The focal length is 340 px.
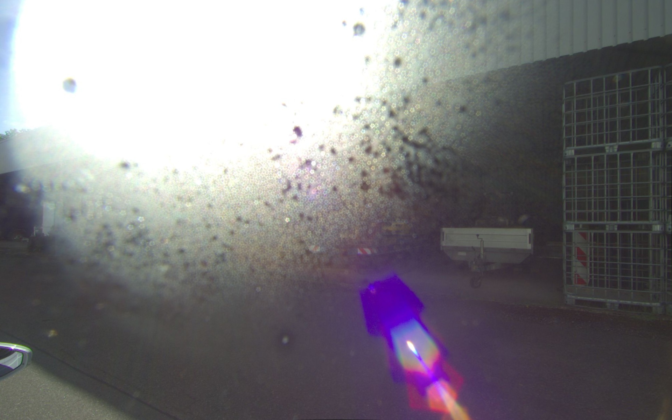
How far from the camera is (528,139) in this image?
14.5 metres

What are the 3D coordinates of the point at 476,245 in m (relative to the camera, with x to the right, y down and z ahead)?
(3.10, 0.62, 7.59)

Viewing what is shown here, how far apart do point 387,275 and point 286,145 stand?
9917 mm

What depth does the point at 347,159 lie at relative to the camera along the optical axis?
19.1 metres

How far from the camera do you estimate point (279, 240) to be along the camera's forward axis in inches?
414

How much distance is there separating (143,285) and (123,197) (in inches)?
503

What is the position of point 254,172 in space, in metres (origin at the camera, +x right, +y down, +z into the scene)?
(-5.73, -2.93, 23.91)

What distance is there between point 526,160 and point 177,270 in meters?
16.6

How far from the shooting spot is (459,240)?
784 cm

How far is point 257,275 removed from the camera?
8647 mm

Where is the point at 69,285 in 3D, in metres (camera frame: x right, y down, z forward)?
(-5.98, 1.49, 7.71)

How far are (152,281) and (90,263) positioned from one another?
4.90 meters

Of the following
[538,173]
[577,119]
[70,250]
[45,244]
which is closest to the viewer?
[577,119]

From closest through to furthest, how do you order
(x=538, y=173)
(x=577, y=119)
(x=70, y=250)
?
(x=577, y=119), (x=70, y=250), (x=538, y=173)

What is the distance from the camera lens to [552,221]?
16.8 meters

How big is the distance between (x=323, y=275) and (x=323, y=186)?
10.3 feet

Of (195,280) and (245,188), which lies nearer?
(195,280)

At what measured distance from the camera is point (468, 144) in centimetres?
1543

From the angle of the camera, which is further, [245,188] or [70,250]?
[245,188]

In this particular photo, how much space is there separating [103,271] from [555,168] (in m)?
19.9

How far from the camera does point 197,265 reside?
10.4m

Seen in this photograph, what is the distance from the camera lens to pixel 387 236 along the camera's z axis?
10.5 m
